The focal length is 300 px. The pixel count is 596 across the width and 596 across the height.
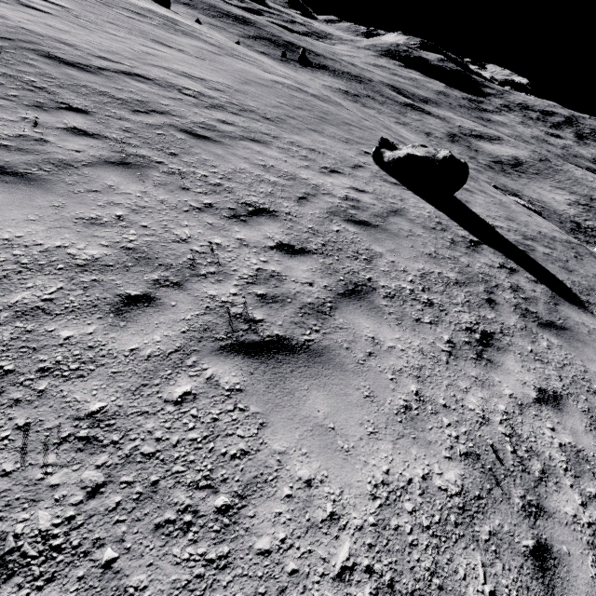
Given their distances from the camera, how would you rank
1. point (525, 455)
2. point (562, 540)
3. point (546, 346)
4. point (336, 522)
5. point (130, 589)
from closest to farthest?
point (130, 589)
point (336, 522)
point (562, 540)
point (525, 455)
point (546, 346)

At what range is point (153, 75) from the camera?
902 cm

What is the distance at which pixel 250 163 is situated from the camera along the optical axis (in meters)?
6.52

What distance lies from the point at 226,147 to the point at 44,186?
398cm

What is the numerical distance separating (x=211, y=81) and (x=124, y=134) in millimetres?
7656

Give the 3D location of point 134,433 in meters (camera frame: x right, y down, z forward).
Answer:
(-1.14, 0.94, 2.07)

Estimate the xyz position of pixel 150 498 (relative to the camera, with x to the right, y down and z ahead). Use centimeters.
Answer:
(-91, 124, 185)

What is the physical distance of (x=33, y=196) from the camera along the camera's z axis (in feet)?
11.4

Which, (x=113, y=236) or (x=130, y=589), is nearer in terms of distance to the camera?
(x=130, y=589)

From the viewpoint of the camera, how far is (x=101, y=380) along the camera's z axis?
2.26m

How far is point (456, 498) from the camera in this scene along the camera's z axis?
252cm

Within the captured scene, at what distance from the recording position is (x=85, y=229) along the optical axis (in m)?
3.36

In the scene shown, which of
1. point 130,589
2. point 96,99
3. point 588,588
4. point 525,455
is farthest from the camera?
point 96,99

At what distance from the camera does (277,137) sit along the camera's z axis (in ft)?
29.2

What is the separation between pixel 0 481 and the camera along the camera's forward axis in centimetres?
168

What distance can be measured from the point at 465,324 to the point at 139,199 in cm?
517

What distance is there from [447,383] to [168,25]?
2685 cm

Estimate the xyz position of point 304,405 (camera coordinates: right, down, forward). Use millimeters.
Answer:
(54, 966, 2676)

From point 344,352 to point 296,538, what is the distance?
1764 mm

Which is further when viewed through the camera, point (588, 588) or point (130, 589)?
point (588, 588)

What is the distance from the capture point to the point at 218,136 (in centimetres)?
711

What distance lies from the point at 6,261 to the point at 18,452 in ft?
6.07

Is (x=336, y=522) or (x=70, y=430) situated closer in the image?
(x=70, y=430)
